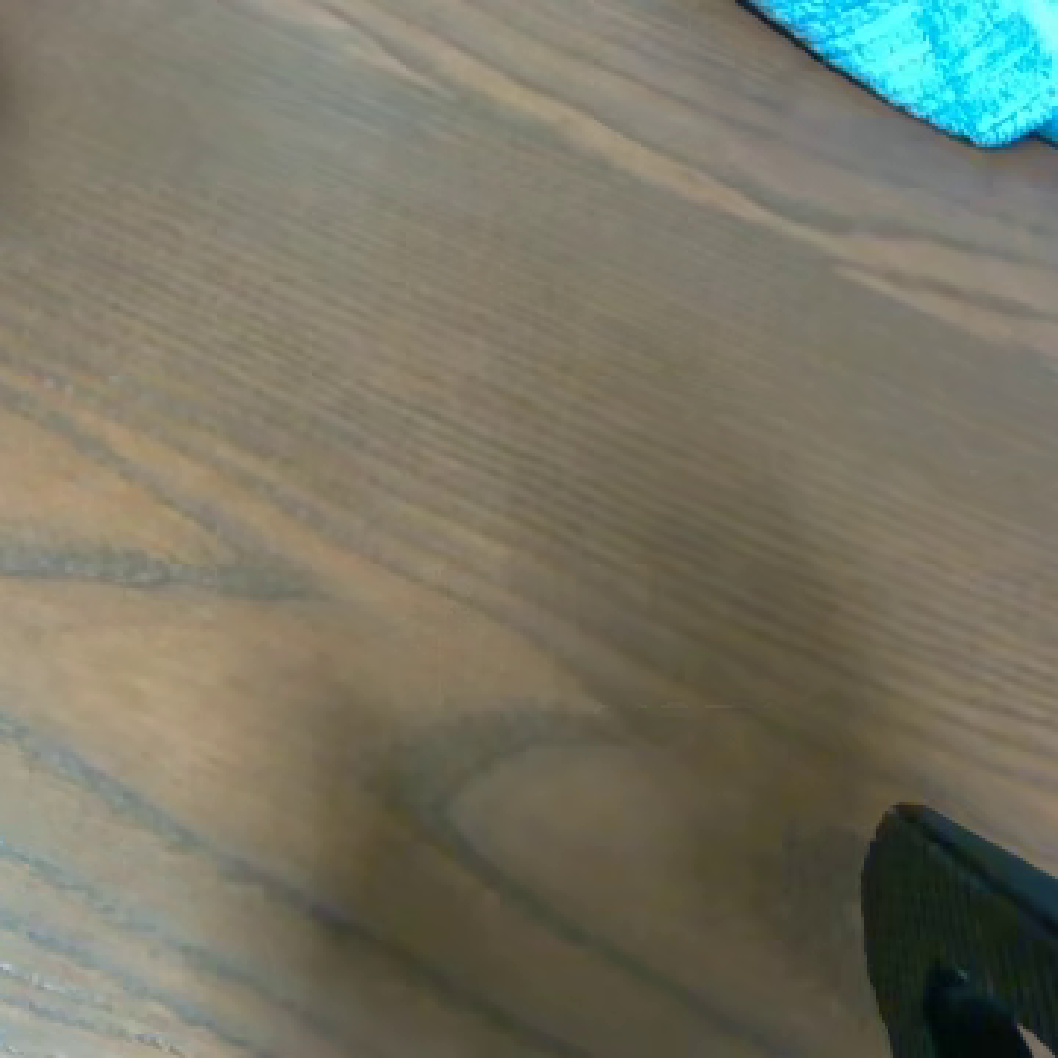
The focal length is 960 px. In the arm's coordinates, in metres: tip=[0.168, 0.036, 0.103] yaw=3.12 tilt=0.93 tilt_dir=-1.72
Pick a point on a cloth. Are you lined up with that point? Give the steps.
Cloth: at (1003, 69)
Where the gripper would land if it went straight down: (301, 956)
Offset right in the picture ≈ 0.238 m
Offset up in the picture ≈ 0.297 m
Picture right, in the arm's axes = (cos(yaw), sin(yaw)) = (cos(3.12), sin(3.12)) = (-1.000, 0.022)
Picture up, in the arm's axes = (-sin(yaw), cos(yaw)) = (-0.022, -1.000)
Move = offset right · picture right + offset up · picture up = 0.238 · (-1.000, 0.022) + 0.297 · (-0.022, -1.000) = (-0.245, -0.292) m
New position = tip + move = (0.168, 0.036) + (-0.245, -0.292) = (-0.077, -0.256) m
Distance to move = √((-0.245)² + (-0.292)²) = 0.381 m
Lined up (within 0.02 m)? 0.381 ≥ 0.02, so no
